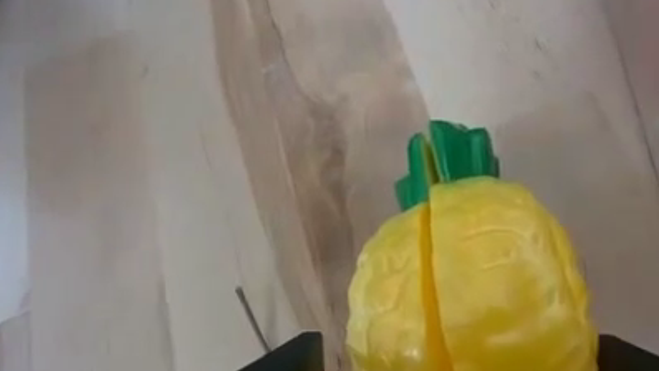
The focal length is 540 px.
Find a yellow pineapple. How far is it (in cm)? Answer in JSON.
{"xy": [472, 348], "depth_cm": 8.8}
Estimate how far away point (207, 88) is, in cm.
17.6
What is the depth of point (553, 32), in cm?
15.7
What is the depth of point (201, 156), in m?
0.167
